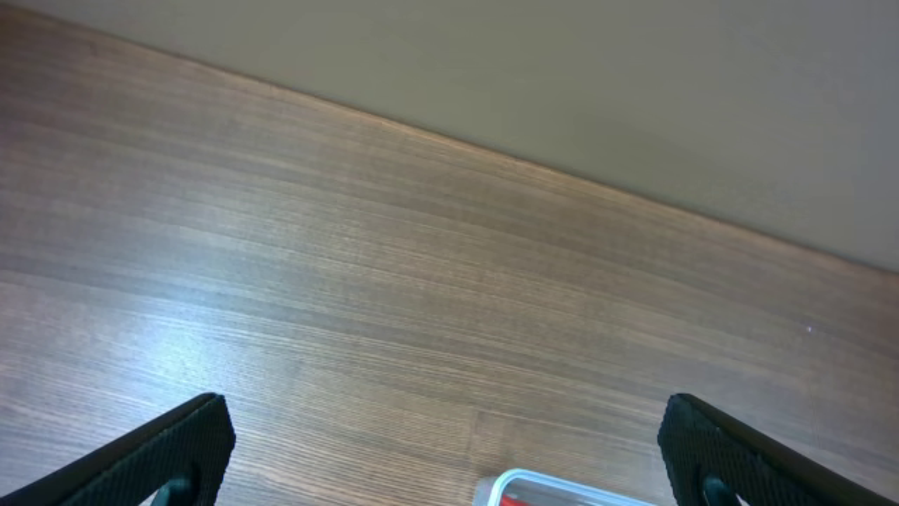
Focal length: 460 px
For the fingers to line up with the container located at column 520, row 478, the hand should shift 47 mm to the right.
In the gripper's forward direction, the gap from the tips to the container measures 137 mm.
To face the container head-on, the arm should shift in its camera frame down.
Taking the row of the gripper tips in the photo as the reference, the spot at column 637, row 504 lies below it.
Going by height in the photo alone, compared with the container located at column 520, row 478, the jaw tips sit higher.
